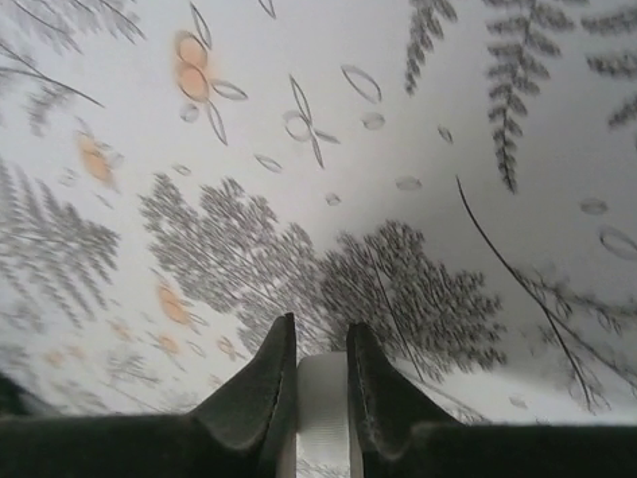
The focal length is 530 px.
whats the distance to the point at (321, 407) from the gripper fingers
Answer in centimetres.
Distance is 2.1 cm.
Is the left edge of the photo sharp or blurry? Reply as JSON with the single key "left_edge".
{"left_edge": "blurry"}
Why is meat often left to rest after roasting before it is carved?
Resting helps the meat keep more of its juices when it is cut.
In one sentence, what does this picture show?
A dark two-fingered gripper is positioned around a small white object, above a pale surface printed with grey leafy sprigs and orange spots.
